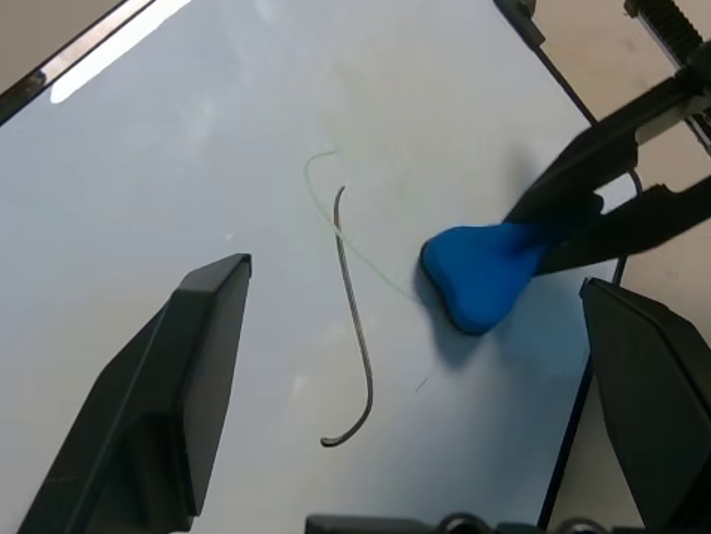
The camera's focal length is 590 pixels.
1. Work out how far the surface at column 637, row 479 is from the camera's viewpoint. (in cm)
9.7 cm
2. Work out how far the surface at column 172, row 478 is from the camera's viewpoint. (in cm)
8.5 cm
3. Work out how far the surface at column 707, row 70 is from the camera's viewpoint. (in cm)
16.4 cm
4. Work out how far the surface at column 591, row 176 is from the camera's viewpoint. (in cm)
20.1 cm
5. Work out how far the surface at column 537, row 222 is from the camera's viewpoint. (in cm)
21.3 cm
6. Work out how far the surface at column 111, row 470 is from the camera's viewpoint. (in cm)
7.1 cm
